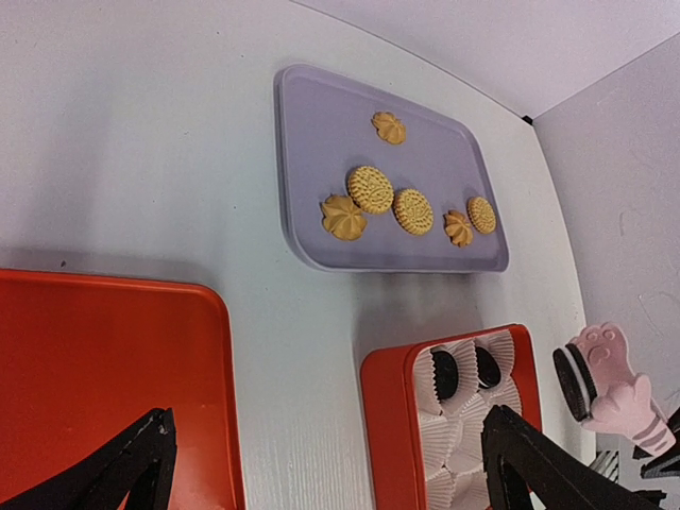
Prompt: Which vertical rule-of-thirds line is the lid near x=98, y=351 nearer to: left or right?
1) right
2) left
Response: 2) left

Prompt: Which side of the image centre is crowded by the lid, left or right?
1) right
2) left
Response: 2) left

